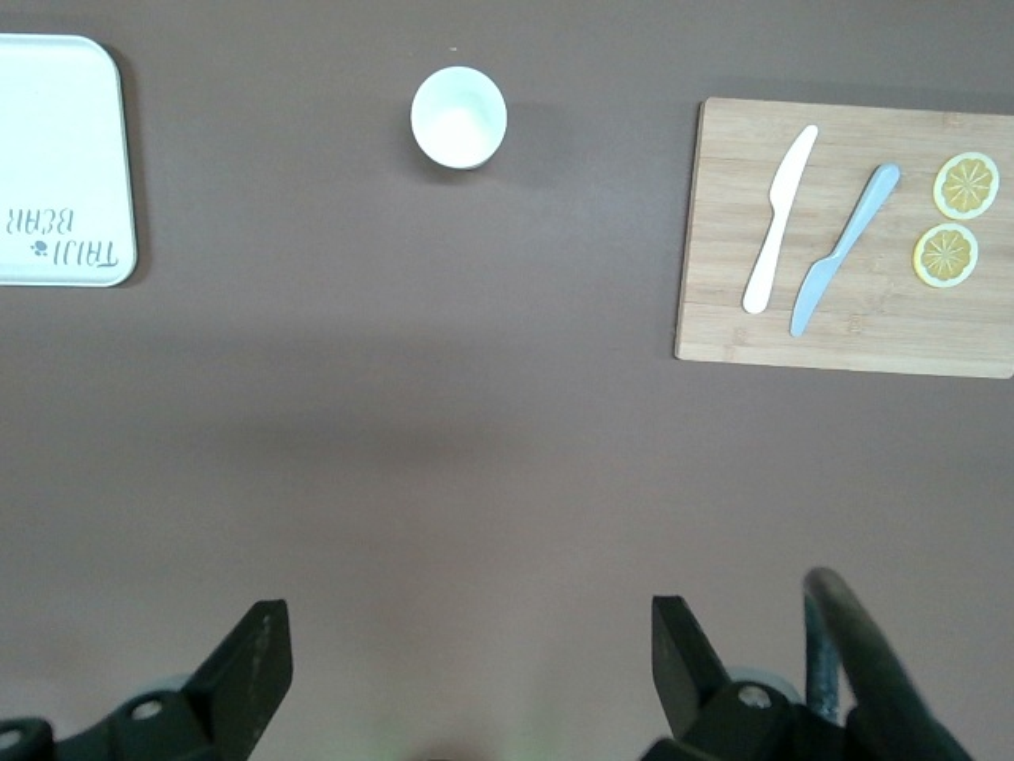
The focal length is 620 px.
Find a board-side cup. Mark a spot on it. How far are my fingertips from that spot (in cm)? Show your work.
Where the fingertips would meet: pixel (470, 606), depth ≈ 16.4 cm
Board-side cup: pixel (461, 116), depth ≈ 52.8 cm
Ahead = object depth − fingertip depth = 52.8 − 16.4 = 36.4 cm
Right of the fingertips ≈ -3.1 cm
Down from the fingertips ≈ -29.0 cm
Total distance = √(ahead² + right² + down²) = √(36.4² + (-3.1)² + (-29.0)²) = 46.6 cm
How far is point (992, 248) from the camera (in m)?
0.57
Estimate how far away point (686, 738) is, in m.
0.09
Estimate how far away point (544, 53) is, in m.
0.55
